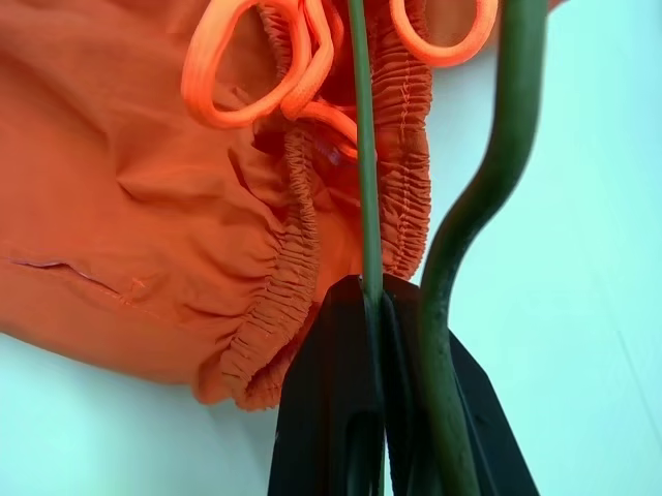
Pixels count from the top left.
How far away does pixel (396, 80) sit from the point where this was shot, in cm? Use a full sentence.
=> From the viewpoint of this photo, pixel (396, 80) is 10.7 centimetres away.
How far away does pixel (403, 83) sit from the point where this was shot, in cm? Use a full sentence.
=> Relative to the camera, pixel (403, 83) sits at a depth of 10.7 centimetres.
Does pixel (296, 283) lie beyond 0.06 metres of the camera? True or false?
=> true
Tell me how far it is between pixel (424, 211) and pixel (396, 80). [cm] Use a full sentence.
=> The real-world distance between pixel (424, 211) and pixel (396, 80) is approximately 3.5 centimetres.
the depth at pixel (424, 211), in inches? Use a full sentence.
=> Seen from the camera, pixel (424, 211) lies at a depth of 4.3 inches.
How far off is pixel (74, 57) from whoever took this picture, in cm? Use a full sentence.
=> Pixel (74, 57) lies at roughly 12.6 centimetres from the camera.
